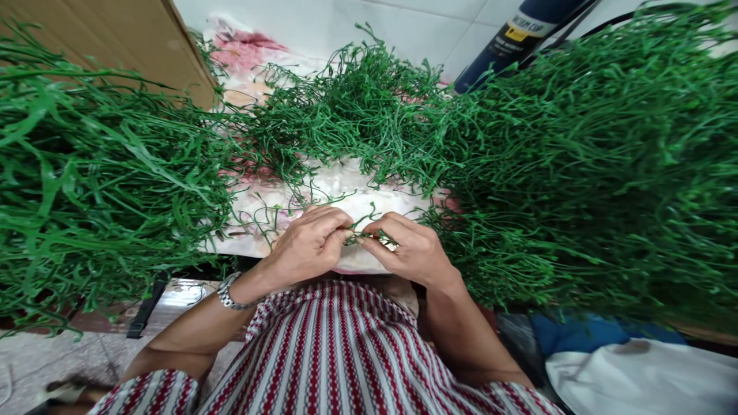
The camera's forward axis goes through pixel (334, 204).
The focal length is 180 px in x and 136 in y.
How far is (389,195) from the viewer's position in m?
0.322

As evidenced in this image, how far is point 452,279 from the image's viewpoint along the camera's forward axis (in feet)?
0.633

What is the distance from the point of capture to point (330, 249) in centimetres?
17.1

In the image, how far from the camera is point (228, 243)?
0.854ft

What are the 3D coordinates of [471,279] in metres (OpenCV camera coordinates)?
(0.197, 0.144, 0.262)

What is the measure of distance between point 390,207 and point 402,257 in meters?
0.145

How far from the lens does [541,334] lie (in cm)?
61.8

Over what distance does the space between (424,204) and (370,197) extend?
0.095 meters

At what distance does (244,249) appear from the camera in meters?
0.262

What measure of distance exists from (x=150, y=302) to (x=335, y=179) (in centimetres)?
61.7

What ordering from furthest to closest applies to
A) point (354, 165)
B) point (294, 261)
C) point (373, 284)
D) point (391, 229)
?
point (373, 284) → point (354, 165) → point (391, 229) → point (294, 261)

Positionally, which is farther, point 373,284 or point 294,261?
point 373,284

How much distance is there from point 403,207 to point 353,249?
0.131m

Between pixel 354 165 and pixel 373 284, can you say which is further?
pixel 373 284

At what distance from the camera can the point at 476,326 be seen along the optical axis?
20.9 cm

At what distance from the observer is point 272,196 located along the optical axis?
11.69 inches

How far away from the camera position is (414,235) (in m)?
0.176

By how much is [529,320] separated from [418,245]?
0.939m

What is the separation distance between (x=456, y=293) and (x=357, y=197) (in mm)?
209

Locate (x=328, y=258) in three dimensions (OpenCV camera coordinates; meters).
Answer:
(-0.006, 0.064, 0.162)

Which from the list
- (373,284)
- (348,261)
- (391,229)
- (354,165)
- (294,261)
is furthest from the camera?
(373,284)

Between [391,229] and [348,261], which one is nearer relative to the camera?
[391,229]

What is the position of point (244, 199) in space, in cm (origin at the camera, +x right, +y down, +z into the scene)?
(-14.5, -1.0, 28.9)
